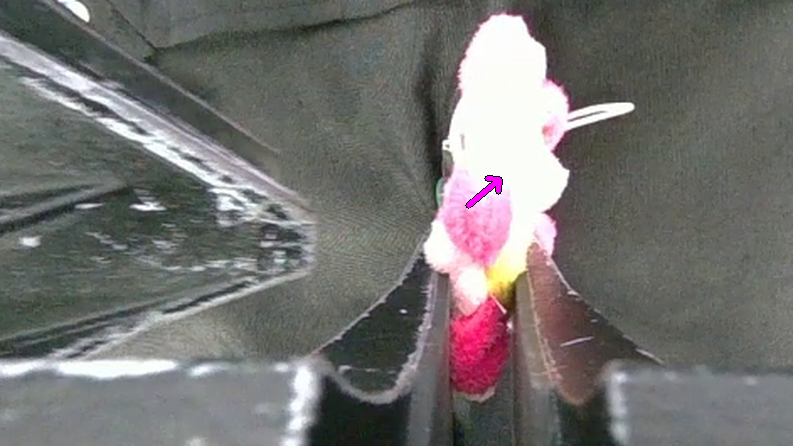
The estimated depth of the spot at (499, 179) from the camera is 4.5in.
